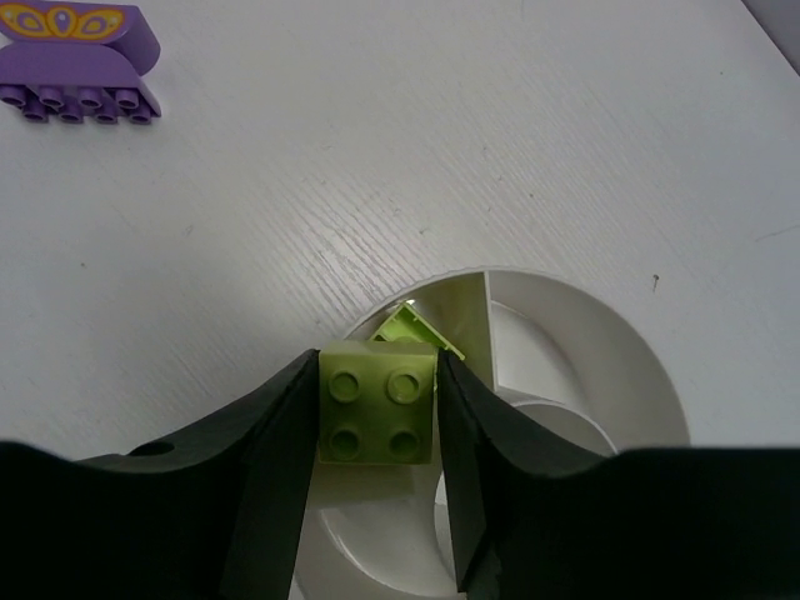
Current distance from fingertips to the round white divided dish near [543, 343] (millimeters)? It's 145 mm.
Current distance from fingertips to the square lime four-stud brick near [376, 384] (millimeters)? It's 10 mm.
